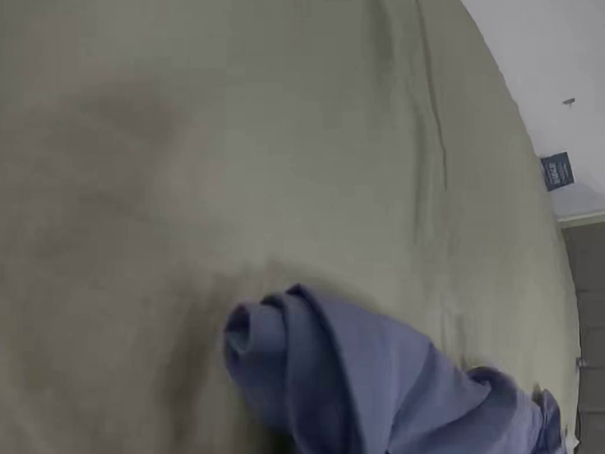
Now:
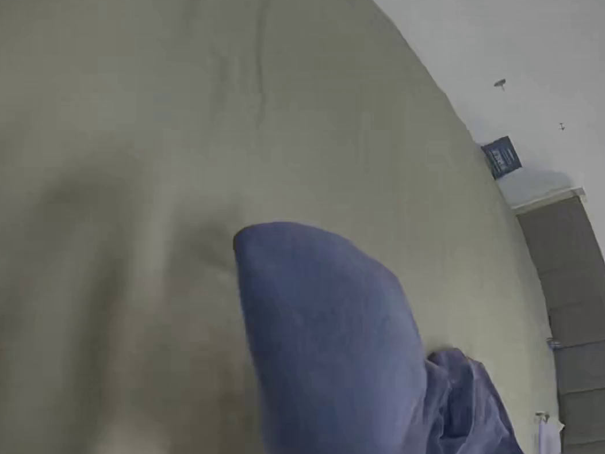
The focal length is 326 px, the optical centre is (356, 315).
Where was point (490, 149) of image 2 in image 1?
[548, 162]
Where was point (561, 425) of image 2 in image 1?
[576, 441]
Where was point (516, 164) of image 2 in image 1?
[569, 180]
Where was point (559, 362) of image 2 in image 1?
[581, 380]
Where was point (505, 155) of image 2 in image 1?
[560, 170]
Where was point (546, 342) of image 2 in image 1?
[575, 361]
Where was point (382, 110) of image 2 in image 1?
[490, 141]
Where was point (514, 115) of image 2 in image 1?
[577, 133]
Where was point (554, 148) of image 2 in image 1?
out of view
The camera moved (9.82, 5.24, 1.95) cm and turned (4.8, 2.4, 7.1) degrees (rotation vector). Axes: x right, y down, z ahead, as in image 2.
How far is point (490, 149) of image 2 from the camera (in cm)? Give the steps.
In image 1: (548, 162)
Lens distortion: too large to triangulate
Depth by eye ≈ 106.5 cm
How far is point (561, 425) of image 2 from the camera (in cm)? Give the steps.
In image 1: (576, 441)
Lens distortion: too large to triangulate
Depth by eye ≈ 83.5 cm
